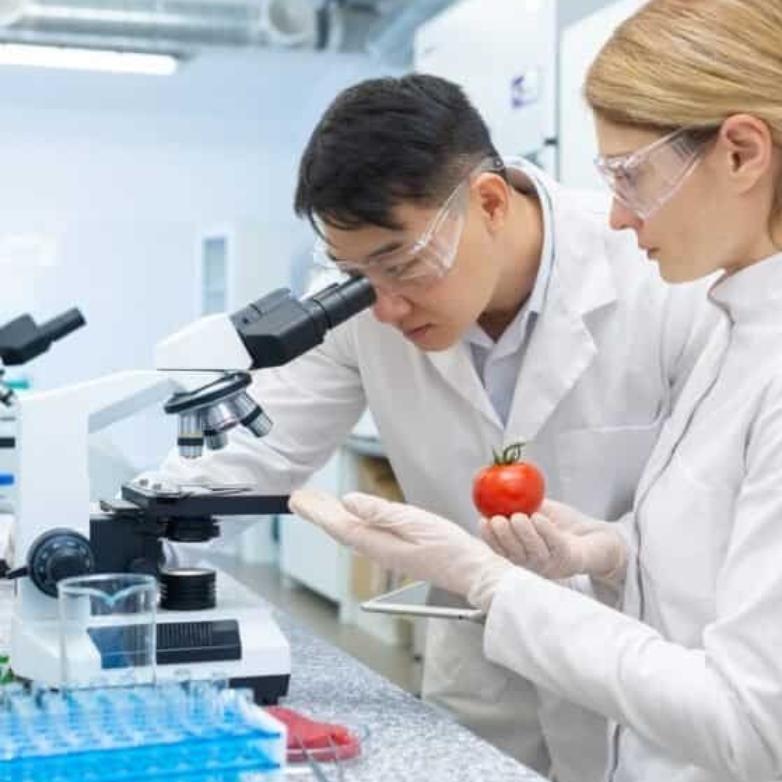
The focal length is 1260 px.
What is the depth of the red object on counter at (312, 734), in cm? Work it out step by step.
Endpoints: (266, 710), (358, 740)
Physical size ~ 8.9 cm
Size in pixels = sqrt((358 - 266)**2 + (740 - 710)**2) = 97 px
Distance = focal length * physical size / size in pixels = 1260 * 8.9 / 97 = 115.6 cm
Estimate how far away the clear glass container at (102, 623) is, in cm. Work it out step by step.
Endpoints: (109, 573), (109, 686)
Physical size ~ 11.4 cm
Size in pixels = 686 - 573 = 113 px
Distance = focal length * physical size / size in pixels = 1260 * 11.4 / 113 = 127.1 cm
